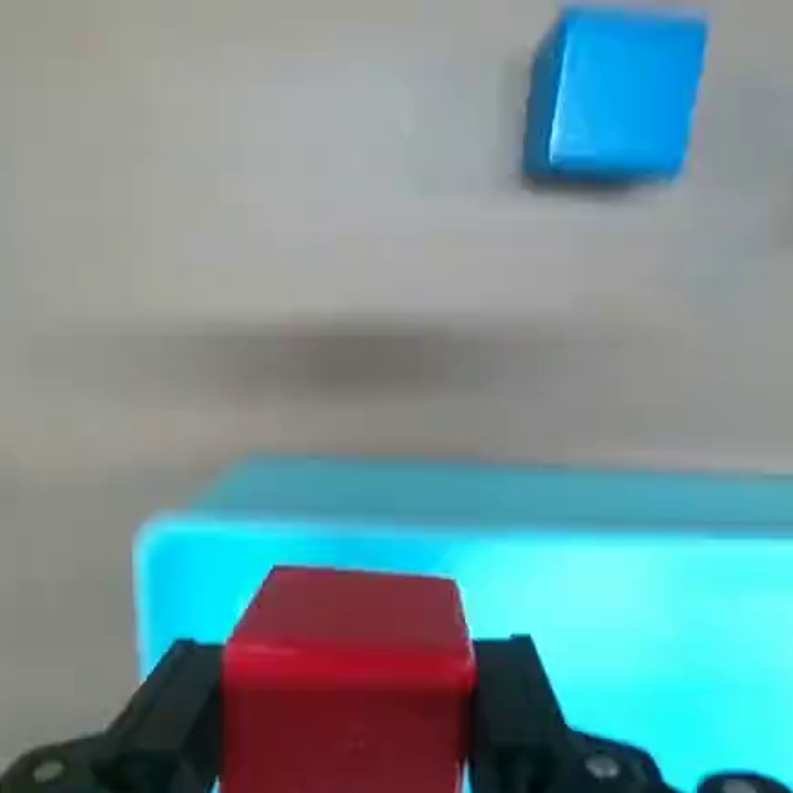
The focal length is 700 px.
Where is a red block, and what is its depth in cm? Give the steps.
Pixel: (346, 665)
Endpoints: (225, 713), (467, 721)
Size in the image = sqrt((467 - 225)^2 + (721 - 713)^2) = 242 px
Actual size: about 4.1 cm
Depth = focal length * actual size / size in the image = 700 * 4.1 / 242 = 11.9 cm
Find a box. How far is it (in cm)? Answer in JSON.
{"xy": [773, 625], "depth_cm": 34.4}
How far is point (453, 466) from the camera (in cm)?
31.8
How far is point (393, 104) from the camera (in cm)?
28.0
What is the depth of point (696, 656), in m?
0.348
